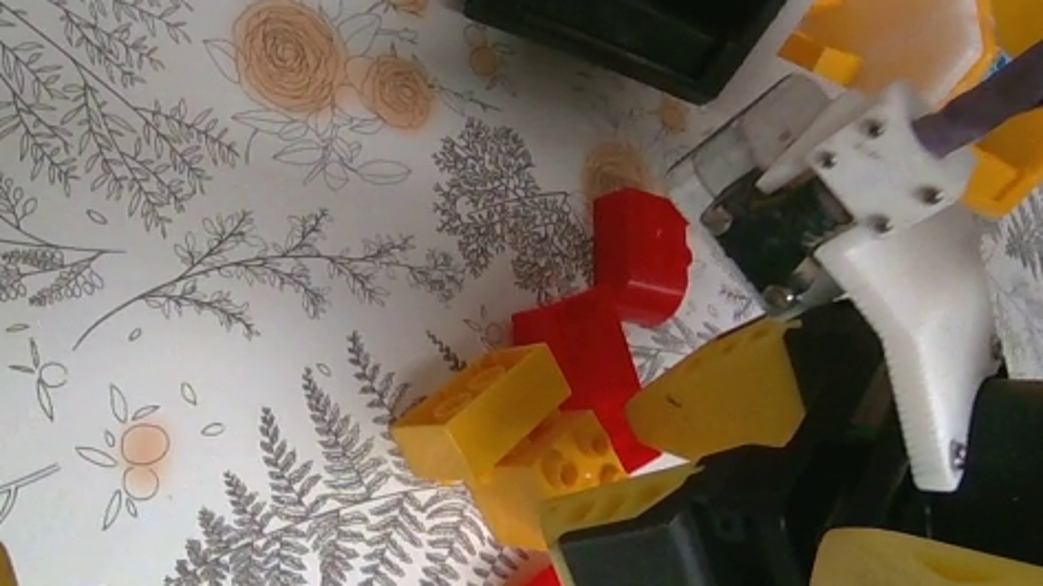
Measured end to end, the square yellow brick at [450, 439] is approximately 5.5 centimetres.
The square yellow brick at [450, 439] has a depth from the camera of 24.7 centimetres.
